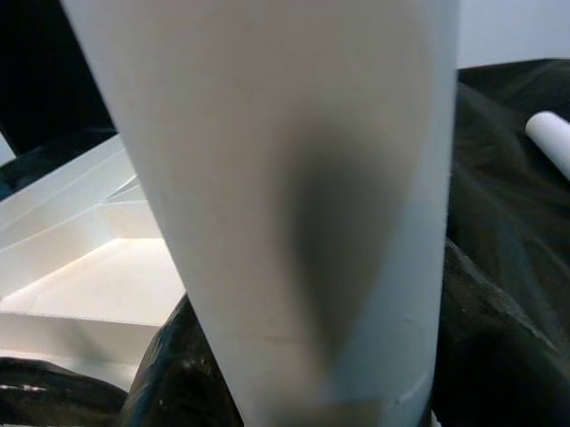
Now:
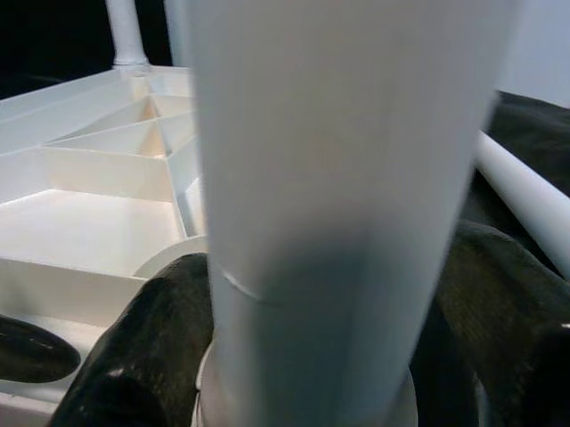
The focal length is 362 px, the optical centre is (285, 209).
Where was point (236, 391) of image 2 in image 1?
out of view
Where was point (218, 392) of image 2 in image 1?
out of view
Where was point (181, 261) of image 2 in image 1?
on the gripper
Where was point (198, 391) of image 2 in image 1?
out of view
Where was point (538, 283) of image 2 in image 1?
on the gripper
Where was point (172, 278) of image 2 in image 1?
on the gripper
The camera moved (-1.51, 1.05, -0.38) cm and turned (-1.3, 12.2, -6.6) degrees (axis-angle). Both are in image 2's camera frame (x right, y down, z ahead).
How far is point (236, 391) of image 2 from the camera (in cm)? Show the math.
In image 1: out of view, so can't triangulate
Depth by eye ≈ 6.9 cm
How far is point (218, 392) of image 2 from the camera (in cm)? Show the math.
In image 1: out of view, so can't triangulate
Depth by eye ≈ 7.2 cm
